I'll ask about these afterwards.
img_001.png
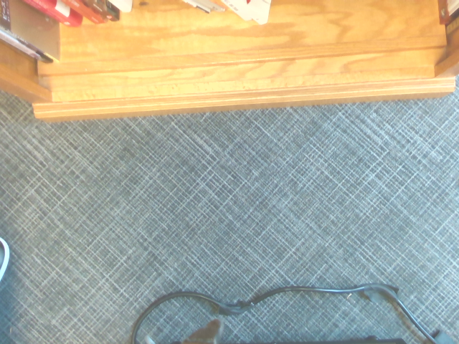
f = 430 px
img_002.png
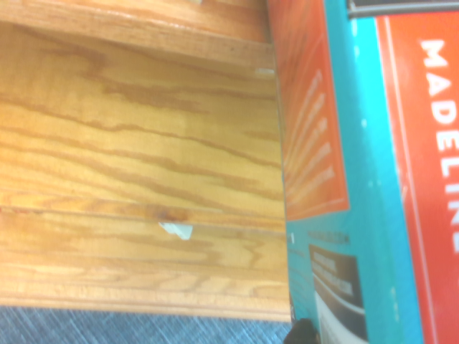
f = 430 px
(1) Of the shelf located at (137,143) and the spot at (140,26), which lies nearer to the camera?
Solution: Measured from the camera, the closer of the shelf located at (137,143) and the spot at (140,26) is the spot at (140,26).
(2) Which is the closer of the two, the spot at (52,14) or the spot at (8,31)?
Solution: Of the spot at (52,14) and the spot at (8,31), the lower depth value goes to the spot at (52,14).
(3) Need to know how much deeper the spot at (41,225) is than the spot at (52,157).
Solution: Relative to the spot at (52,157), the spot at (41,225) is further back by 0.339 meters.
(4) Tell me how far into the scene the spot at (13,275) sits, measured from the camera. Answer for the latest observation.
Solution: The distance between the lens and the spot at (13,275) is 0.820 meters.
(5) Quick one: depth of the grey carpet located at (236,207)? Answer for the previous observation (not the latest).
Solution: The grey carpet located at (236,207) lies at roughly 0.961 meters from the camera.
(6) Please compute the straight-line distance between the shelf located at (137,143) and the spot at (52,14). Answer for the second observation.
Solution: In the real scene, the shelf located at (137,143) and the spot at (52,14) are separated by 0.346 meters, point to point.
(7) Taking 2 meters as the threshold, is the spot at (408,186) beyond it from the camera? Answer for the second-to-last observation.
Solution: no
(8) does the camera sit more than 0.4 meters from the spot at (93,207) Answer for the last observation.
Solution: yes
